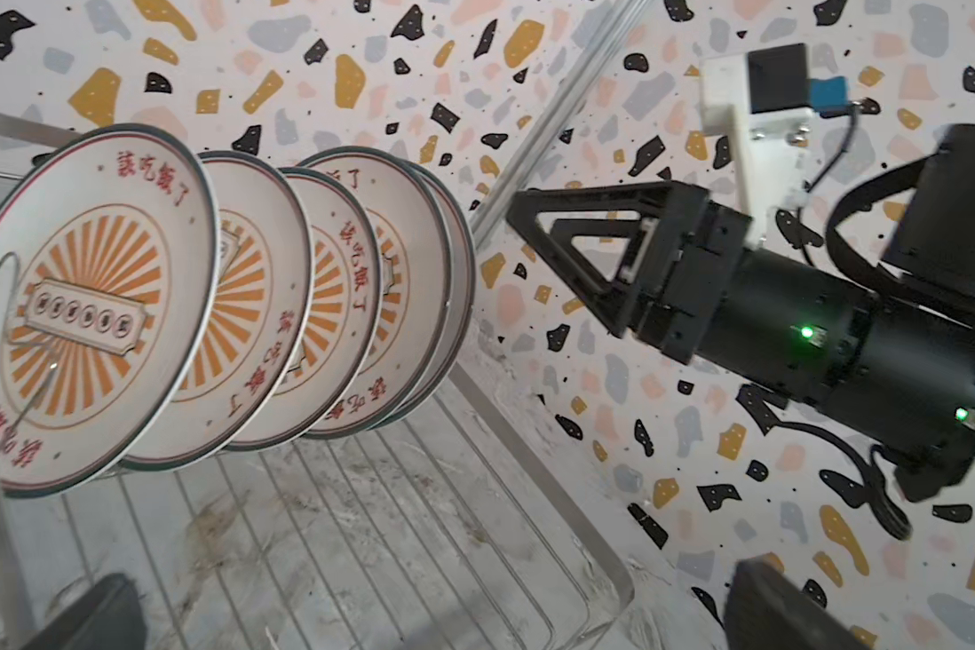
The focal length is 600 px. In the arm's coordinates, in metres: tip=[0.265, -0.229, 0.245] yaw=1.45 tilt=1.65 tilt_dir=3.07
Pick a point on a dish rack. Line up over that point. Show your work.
Dish rack: at (381, 581)
Going straight down, the gripper lands: below the picture
Gap right in the picture: about 0.112 m
Gap up in the picture: about 0.236 m
Picture right, in the arm's axes = (cos(yaw), sin(yaw)) = (cos(1.45), sin(1.45)) = (0.121, 0.993)
Picture up, in the arm's axes = (-sin(yaw), cos(yaw)) = (-0.993, 0.121)
Move = gap right * picture right + gap up * picture up = 0.112 * (0.121, 0.993) + 0.236 * (-0.993, 0.121) = (-0.221, 0.140) m
New position = tip + move = (0.265, -0.229) + (-0.221, 0.140) = (0.044, -0.089) m
Length of the move = sqrt((-0.221)^2 + 0.140^2) = 0.262 m
Lined up to begin with (within 0.02 m)? 0.262 >= 0.02, so no
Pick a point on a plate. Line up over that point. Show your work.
Plate: at (97, 248)
Going straight down, the gripper lands: below the picture
Gap right in the picture: about -0.132 m
Gap up in the picture: about 0.234 m
Picture right, in the arm's axes = (cos(yaw), sin(yaw)) = (cos(1.45), sin(1.45)) = (0.121, 0.993)
Picture up, in the arm's axes = (-sin(yaw), cos(yaw)) = (-0.993, 0.121)
Move = gap right * picture right + gap up * picture up = -0.132 * (0.121, 0.993) + 0.234 * (-0.993, 0.121) = (-0.248, -0.103) m
New position = tip + move = (0.265, -0.229) + (-0.248, -0.103) = (0.017, -0.332) m
Length of the move = sqrt((-0.248)^2 + (-0.103)^2) = 0.269 m
Lined up to begin with (within 0.02 m)? 0.269 >= 0.02, so no
